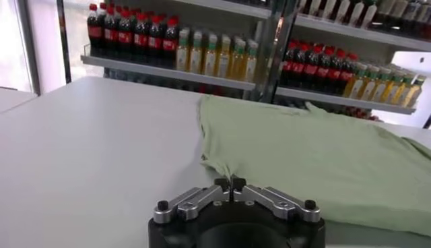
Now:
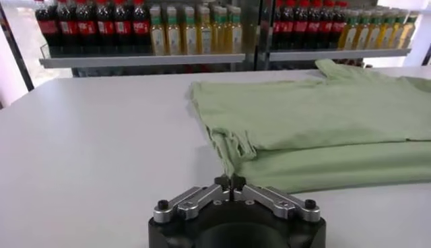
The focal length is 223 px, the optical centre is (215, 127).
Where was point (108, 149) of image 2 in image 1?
[112, 130]
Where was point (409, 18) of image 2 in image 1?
[416, 81]
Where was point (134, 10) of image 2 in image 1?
[166, 30]
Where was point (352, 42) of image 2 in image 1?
[358, 92]
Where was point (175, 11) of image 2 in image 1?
[200, 36]
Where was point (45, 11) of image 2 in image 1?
[95, 18]
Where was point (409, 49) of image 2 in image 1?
[414, 109]
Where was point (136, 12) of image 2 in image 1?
[167, 32]
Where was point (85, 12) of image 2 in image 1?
[126, 25]
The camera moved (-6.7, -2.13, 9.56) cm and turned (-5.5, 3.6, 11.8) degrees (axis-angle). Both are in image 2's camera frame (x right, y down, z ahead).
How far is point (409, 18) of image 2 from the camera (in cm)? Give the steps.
Same point in image 1: (416, 81)
Lens distortion: small
Corrected for the turn = (416, 81) rotated by (5.5, -3.6, -11.8) degrees = (383, 23)
Parallax in x = 383 - 409 = -26 px
Pixels from centre = 383 - 215 = 168 px
Depth = (focal length · move right - pixels from centre · move ahead) / parallax = (223 · (-6.7) - 168 · 9.56) / (-26) = (-1494.1 - 1606.08) / (-26) = -3100.18 / (-26) = 119.2 cm
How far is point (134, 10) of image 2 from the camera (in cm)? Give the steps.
Same point in image 1: (166, 30)
Lens distortion: small
Corrected for the turn = (166, 30) rotated by (5.5, -3.6, -11.8) degrees = (126, 16)
Parallax in x = 126 - 134 = -8 px, too small to triangulate
Depth ≈ 92.4 cm
